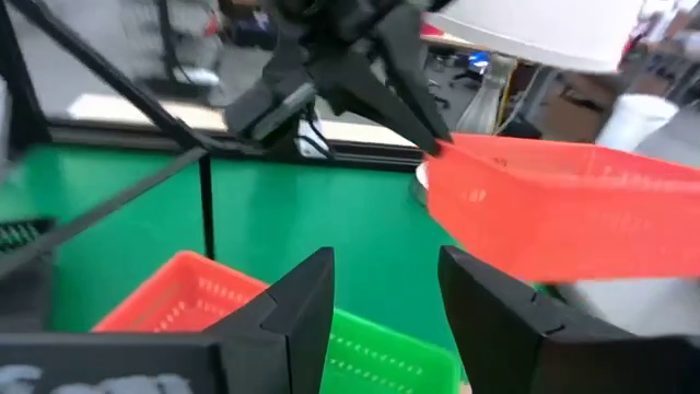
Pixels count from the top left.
Identify whether the black basket near column 25, row 284 is left or right of the gripper in the image. Use a full sentence. Answer: To bring the tool in line with the black basket near column 25, row 284, nudge it left.
Is the gripper going to be short of the black basket near column 25, row 284 even after moving 4 inches in the direction it points? Answer: Yes.
In the wrist cam view, is the black basket near column 25, row 284 up or down from where the gripper points, and by how much? Give it in inches. Use a full sentence. Answer: The up/down offset of the black basket near column 25, row 284 from the tool axis, in the gripper frame, is 5.4 inches down.
Ignoring left-right and up-down, how far ahead of the fingers along the gripper's axis is the green basket near column 380, row 361? Give it in inches. Use a full sentence. Answer: The fingertips would draw level with the green basket near column 380, row 361 after a forward move of 4.3 inches.
